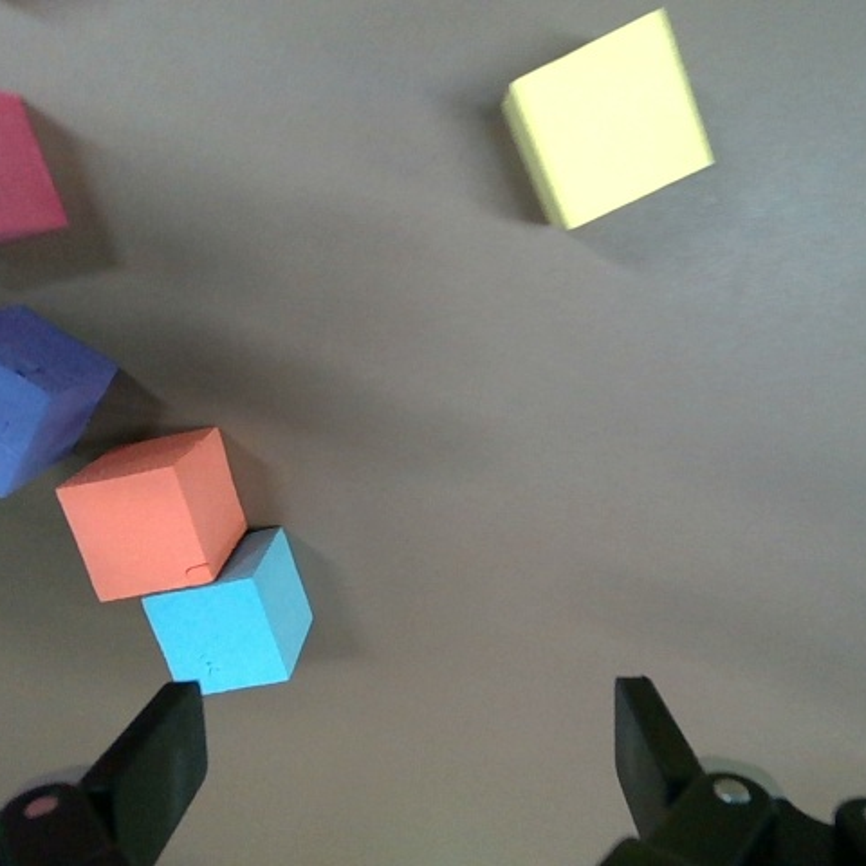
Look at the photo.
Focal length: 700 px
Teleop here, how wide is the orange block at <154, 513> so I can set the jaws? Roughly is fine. 0.08 m
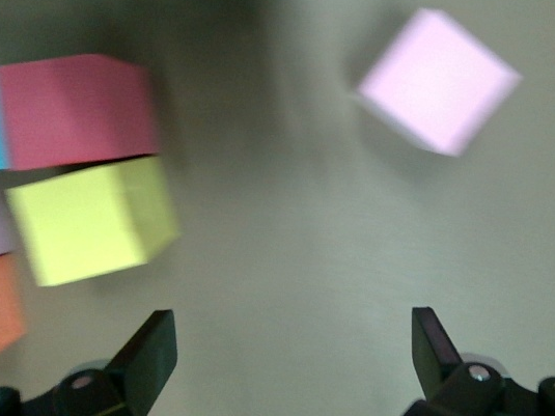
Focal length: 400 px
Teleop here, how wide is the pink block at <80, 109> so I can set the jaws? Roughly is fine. 0.06 m
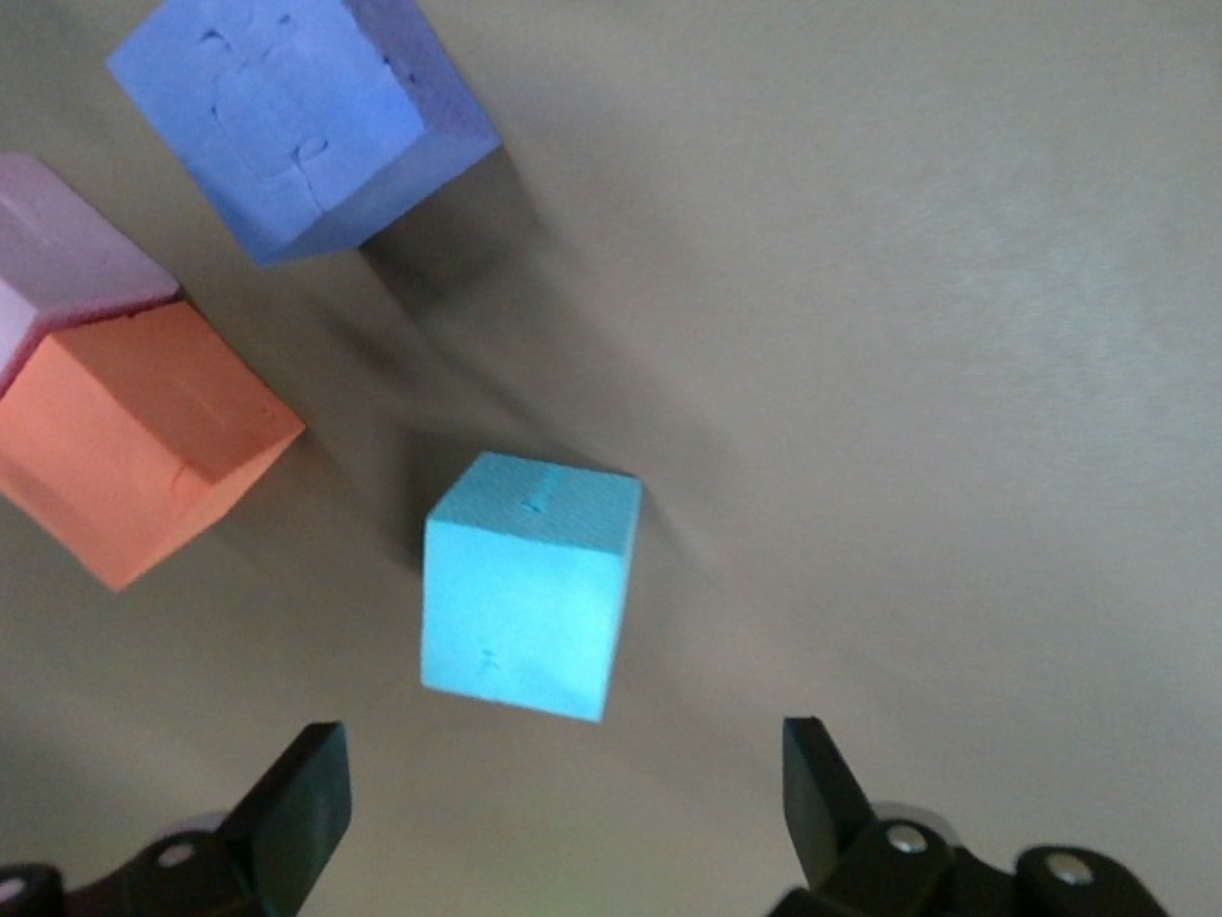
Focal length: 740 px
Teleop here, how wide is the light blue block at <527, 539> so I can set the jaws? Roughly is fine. 0.06 m
